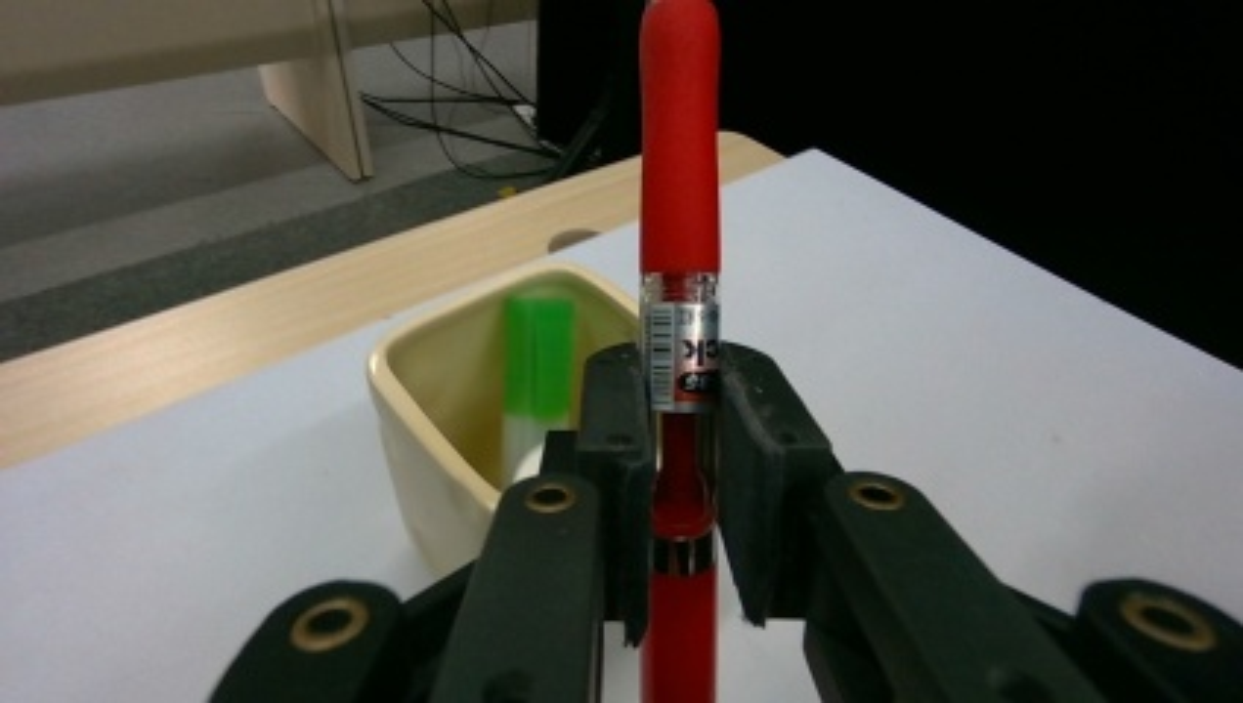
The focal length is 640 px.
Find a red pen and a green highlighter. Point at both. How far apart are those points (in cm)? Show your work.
Red pen: pixel (678, 36), depth ≈ 10.7 cm
Green highlighter: pixel (537, 314), depth ≈ 20.9 cm
Gap in the image plane ≈ 5.5 cm
Depth gap = 20.9 - 10.7 = 10.2 cm
Straight-line distance = √(gap in the image plane² + depth gap²) = √(5.5² + 10.2²) = 11.6 cm
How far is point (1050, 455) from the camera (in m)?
0.332
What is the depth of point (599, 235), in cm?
47.1
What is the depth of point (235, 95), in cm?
197.7
